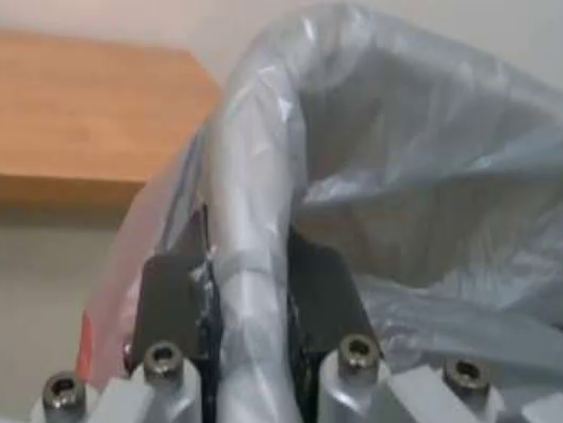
What depth would a depth sensor at the camera report for pixel (65,416)?
Answer: 8.9 centimeters.
Where along the depth axis is pixel (401,193), counting from the camera?
Answer: 18.8 centimeters.
How far is pixel (265,229) from where the picture was taken?
Answer: 12.3 centimeters.
how far away is pixel (156,19) from pixel (265,229)
Answer: 53.6 centimeters.
Which of these is closer to the viewer: pixel (262,163) or pixel (228,392)?
Answer: Pixel (228,392).
How much distance separates the camera from pixel (46,353)?
Answer: 33.0 centimeters.
please estimate depth for pixel (156,19)
Answer: 60.8 centimeters.
